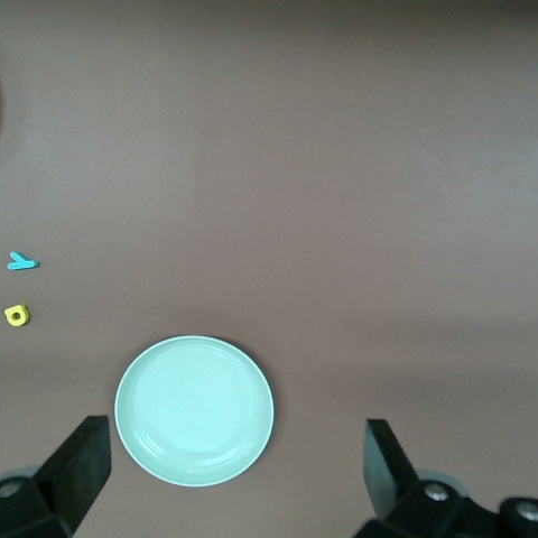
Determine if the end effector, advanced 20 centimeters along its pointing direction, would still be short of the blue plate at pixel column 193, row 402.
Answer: yes
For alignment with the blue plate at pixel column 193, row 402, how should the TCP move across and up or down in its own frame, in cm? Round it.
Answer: left: 8, down: 15
